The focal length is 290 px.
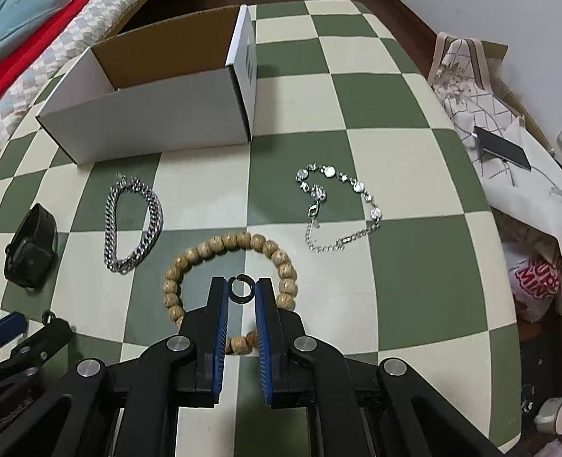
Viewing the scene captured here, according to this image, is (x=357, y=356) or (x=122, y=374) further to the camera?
(x=357, y=356)

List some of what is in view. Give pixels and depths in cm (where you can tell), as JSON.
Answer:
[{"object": "printed bag", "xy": [535, 279]}, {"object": "phone", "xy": [500, 149]}, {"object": "dark wood floor", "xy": [381, 5], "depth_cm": 122.4}, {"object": "bed", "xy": [18, 43], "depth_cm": 41.1}]

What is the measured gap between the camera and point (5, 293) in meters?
0.170

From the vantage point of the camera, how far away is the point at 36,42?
15.99 inches

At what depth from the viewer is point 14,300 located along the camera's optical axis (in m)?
0.167

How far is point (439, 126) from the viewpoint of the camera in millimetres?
211

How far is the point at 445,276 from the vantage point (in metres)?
0.157

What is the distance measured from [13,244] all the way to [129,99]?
0.531 feet

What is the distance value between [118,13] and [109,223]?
81.8 cm

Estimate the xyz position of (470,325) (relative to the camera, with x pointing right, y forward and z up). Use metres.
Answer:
(0.115, 0.141, -0.058)

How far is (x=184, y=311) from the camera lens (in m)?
0.160

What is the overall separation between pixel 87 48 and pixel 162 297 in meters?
0.271

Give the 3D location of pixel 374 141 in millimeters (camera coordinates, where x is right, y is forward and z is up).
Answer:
(72, 207, 64)

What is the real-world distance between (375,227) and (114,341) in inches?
6.97

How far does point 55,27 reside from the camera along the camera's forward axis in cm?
44.3

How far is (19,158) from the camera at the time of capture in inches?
9.99

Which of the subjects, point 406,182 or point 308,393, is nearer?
point 308,393

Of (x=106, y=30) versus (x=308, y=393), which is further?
(x=106, y=30)
